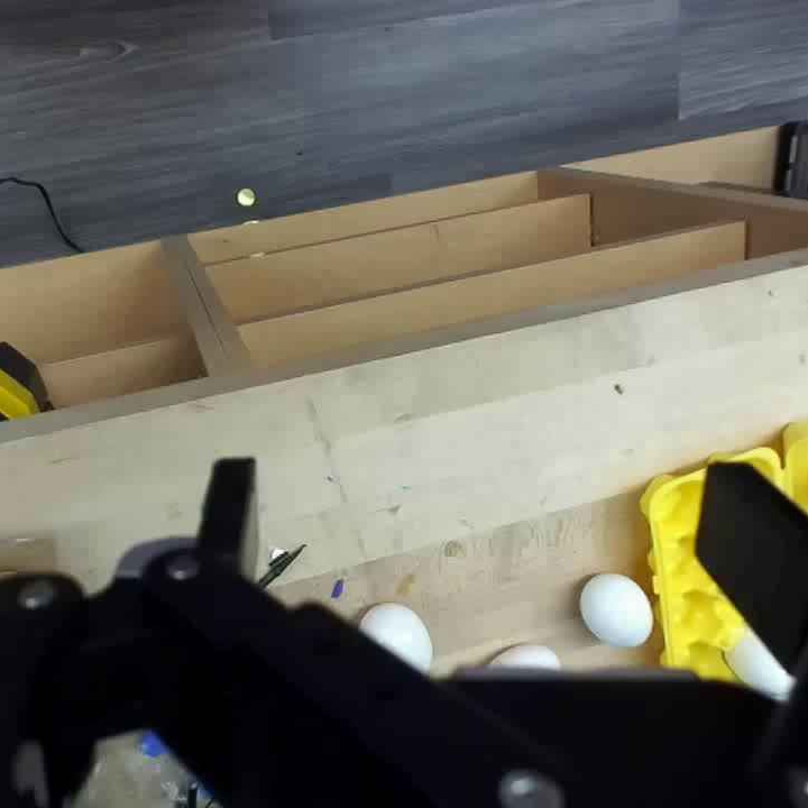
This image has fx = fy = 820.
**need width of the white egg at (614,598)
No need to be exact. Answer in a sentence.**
To grasp the white egg at (614,598), the gripper must open about 0.05 metres.

